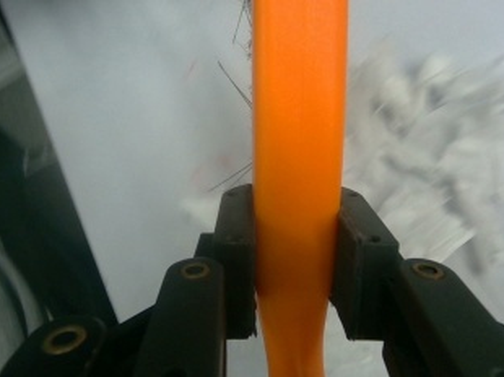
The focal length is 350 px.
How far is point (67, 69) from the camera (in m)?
0.276
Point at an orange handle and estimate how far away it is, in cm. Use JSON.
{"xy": [299, 26], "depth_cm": 7.8}
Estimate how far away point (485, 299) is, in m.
0.189
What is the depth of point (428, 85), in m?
0.222
